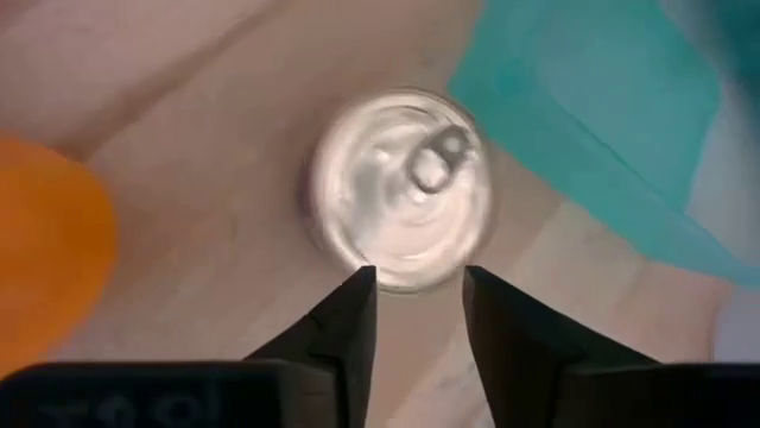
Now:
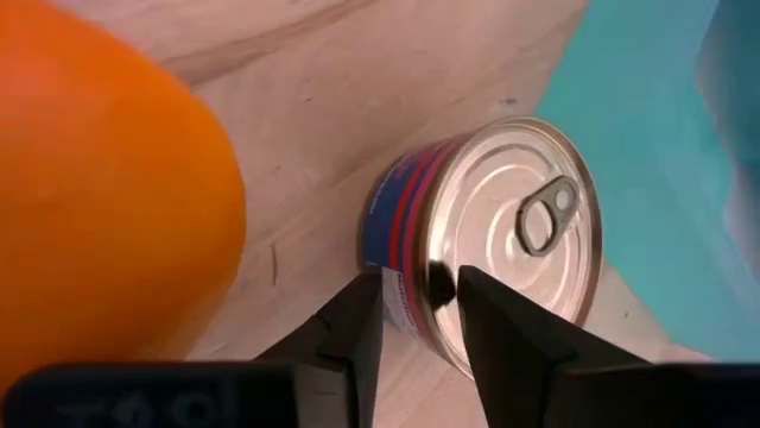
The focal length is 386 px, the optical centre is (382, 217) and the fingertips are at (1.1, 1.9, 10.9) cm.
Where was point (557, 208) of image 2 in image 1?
[448, 152]
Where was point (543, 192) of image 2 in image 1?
[431, 141]
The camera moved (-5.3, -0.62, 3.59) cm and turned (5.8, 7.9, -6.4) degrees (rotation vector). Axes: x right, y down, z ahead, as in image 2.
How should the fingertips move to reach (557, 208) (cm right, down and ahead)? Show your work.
Match in image 1: (448, 152)
Lens distortion: small
Corrected for the turn = (448, 152) rotated by (-5.8, -7.9, 6.4) degrees = (398, 197)
Shift in x = 398 - 557 = -159 px
Pixels from centre = 398 - 382 = 16 px
Depth = (focal length * move right - pixels from centre * move ahead) / shift = (386 * (-5.3) - 16 * 3.59) / (-159) = (-2045.8 - 57.44) / (-159) = -2103.24 / (-159) = 13.2 cm
Right of the camera = (x - centre x) * depth / focal length = (557 - 382) * 13.2 / 386 = 6.0 cm
Down from the camera = (y - centre y) * depth / focal length = (208 - 217) * 13.2 / 386 = -0.3 cm
From the fingertips = (right, down, depth) - fingertips = (6.0, -0.3, 13.2) - (1.1, 1.9, 10.9) = (4.9, -2.2, 2.3) cm
If I closed now, would that point be between the fingertips? no
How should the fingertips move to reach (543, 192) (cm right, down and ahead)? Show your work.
Match in image 1: (431, 141)
Lens distortion: small
Corrected for the turn = (431, 141) rotated by (-5.8, -7.9, 6.4) degrees = (383, 184)
Shift in x = 383 - 543 = -160 px
Pixels from centre = 383 - 382 = 1 px
Depth = (focal length * move right - pixels from centre * move ahead) / shift = (386 * (-5.3) - 1 * 3.59) / (-160) = (-2045.8 - 3.59) / (-160) = -2049.39 / (-160) = 12.8 cm
Right of the camera = (x - centre x) * depth / focal length = (543 - 382) * 12.8 / 386 = 5.3 cm
Down from the camera = (y - centre y) * depth / focal length = (192 - 217) * 12.8 / 386 = -0.8 cm
From the fingertips = (right, down, depth) - fingertips = (5.3, -0.8, 12.8) - (1.1, 1.9, 10.9) = (4.2, -2.7, 1.9) cm
If I closed now, would that point be between the fingertips? no
